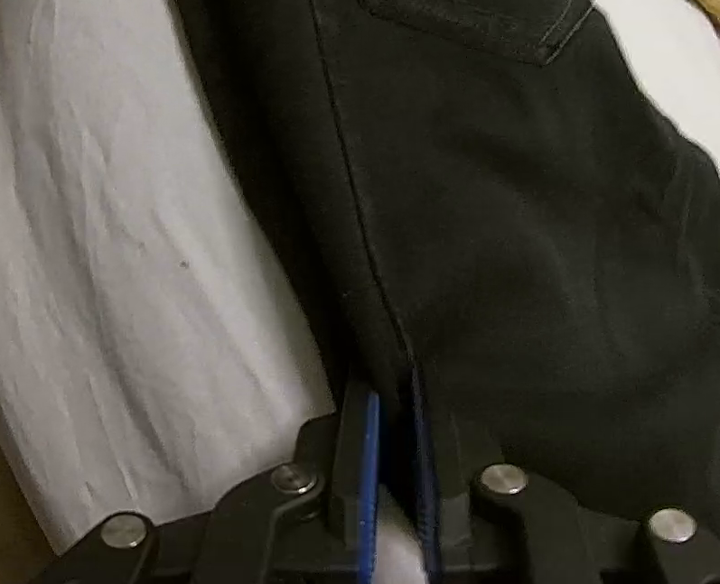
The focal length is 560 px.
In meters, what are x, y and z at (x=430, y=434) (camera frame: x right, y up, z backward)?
(0.012, -0.026, -0.098)

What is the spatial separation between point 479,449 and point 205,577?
52 millimetres

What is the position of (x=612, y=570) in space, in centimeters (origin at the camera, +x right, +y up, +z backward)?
(3.5, -4.1, -6.7)

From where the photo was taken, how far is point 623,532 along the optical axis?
0.073 metres

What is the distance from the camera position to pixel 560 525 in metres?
0.072

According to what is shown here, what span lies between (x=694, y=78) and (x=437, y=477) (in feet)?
1.743

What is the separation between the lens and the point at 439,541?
7.6cm

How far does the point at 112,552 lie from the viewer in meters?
0.069

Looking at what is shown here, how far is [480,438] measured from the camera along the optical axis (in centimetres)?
9.9

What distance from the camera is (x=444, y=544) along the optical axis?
0.075 m

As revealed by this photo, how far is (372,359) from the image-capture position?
0.119 m

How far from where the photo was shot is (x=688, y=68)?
0.450m

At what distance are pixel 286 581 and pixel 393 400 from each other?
0.052 meters

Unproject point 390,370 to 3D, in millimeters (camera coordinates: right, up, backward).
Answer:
(6, -17, -118)

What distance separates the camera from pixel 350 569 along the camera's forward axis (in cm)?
7.2
